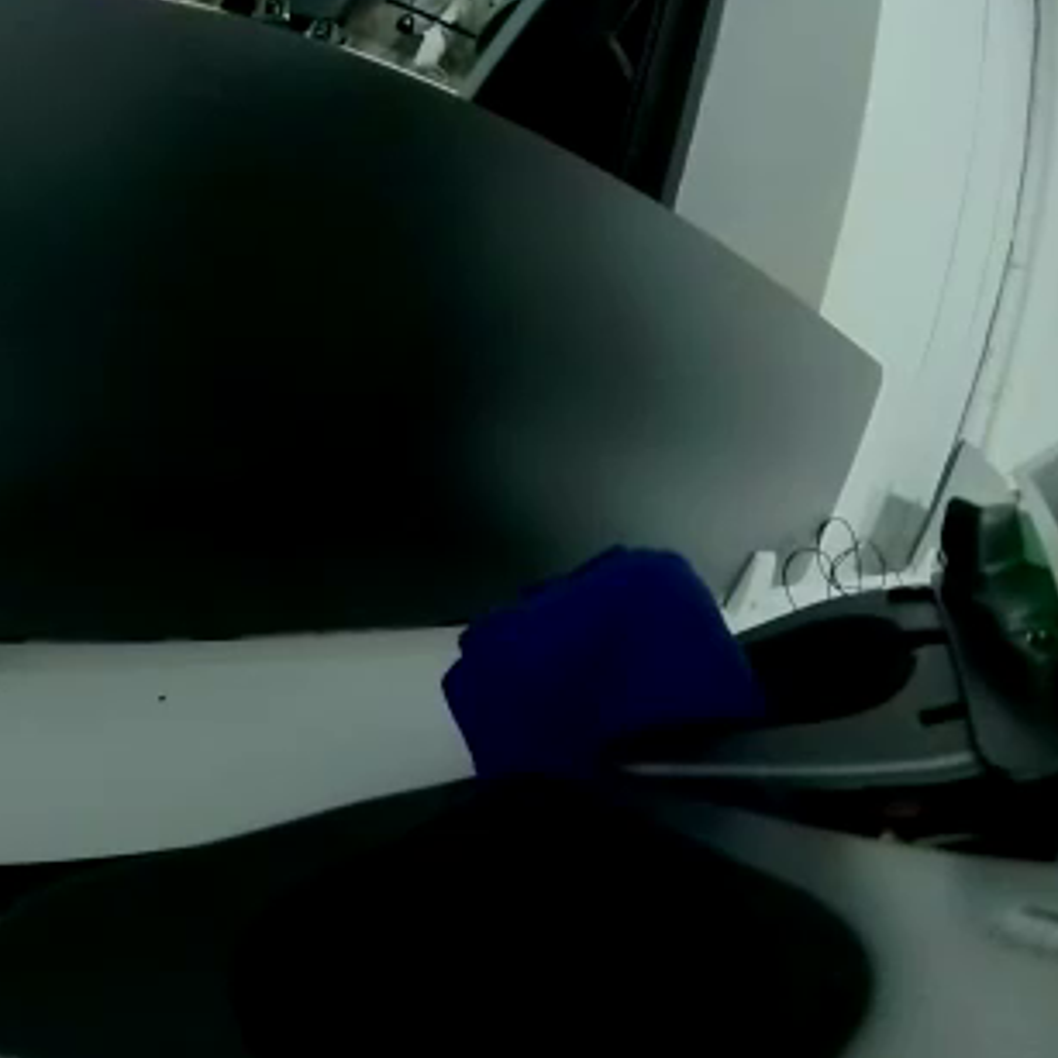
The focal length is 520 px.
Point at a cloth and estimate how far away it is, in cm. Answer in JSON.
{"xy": [597, 653], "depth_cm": 14.3}
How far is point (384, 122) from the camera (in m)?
0.162
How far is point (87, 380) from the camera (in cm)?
14.4
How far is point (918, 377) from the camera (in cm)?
77.3
